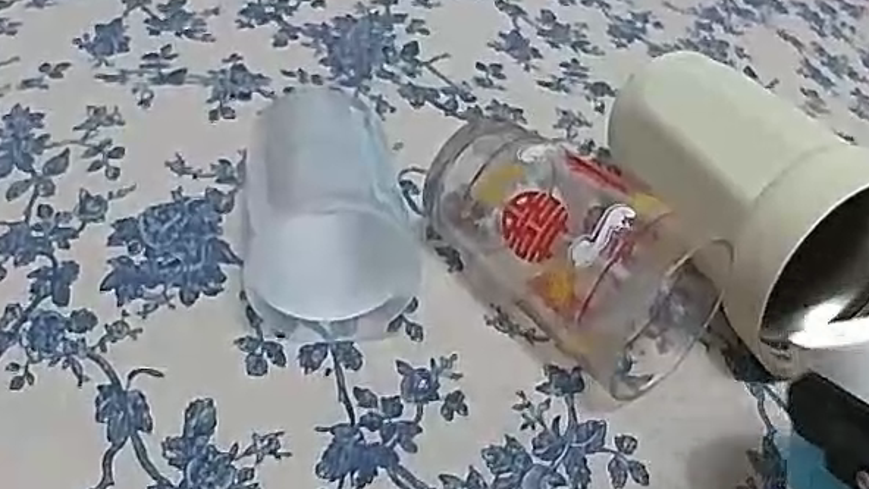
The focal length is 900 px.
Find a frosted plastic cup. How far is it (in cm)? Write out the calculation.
Position in the image: (331, 234)
Endpoints: (332, 88), (332, 338)
Size in pixels = 338 - 88 = 250 px
True size ≈ 9.2 cm
Depth = focal length * true size / size in pixels = 900 * 9.2 / 250 = 33.1 cm
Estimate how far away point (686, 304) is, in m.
0.322
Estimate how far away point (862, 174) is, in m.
0.268
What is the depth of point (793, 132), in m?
0.302
